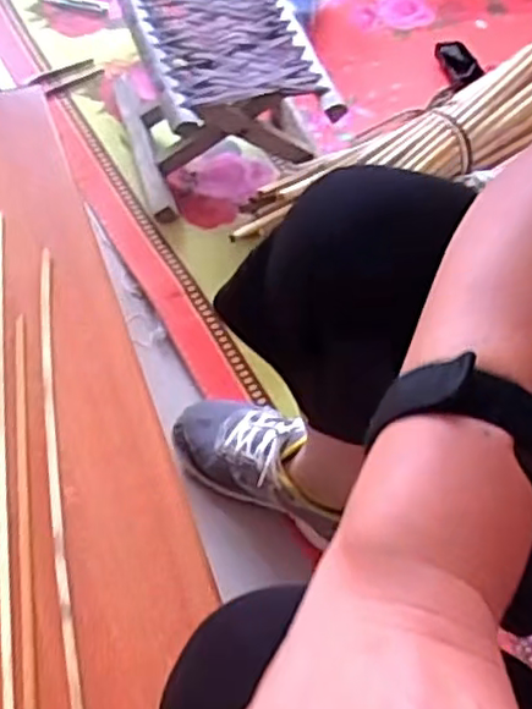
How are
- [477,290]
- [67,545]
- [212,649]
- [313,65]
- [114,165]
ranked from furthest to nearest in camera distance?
[114,165], [313,65], [67,545], [212,649], [477,290]

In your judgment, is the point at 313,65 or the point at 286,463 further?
the point at 313,65

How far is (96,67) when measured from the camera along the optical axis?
3.868 ft

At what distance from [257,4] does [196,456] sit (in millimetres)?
620

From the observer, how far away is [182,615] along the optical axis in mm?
498

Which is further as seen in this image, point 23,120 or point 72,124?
point 72,124

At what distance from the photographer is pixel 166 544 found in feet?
1.719

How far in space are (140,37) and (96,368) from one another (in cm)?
51.8

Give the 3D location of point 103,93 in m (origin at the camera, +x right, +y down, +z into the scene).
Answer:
(-0.242, -0.385, 1.142)

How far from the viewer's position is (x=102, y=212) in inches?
39.92

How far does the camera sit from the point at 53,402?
0.586 metres

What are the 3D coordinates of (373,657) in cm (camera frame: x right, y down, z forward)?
(2.8, 8.0, 20.1)

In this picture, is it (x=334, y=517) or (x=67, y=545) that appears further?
(x=334, y=517)

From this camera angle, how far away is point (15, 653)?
1.516ft

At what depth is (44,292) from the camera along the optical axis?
0.649 meters

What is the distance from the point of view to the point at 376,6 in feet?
4.325

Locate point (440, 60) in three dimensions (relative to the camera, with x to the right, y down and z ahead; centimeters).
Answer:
(27.2, -45.9, 122.3)

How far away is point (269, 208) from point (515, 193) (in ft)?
1.989

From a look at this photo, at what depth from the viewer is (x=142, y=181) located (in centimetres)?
103.6

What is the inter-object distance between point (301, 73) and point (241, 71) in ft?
0.243

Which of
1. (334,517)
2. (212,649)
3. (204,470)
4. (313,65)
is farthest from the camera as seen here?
(313,65)

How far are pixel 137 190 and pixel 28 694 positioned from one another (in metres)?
0.722

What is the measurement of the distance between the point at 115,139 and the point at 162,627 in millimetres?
799
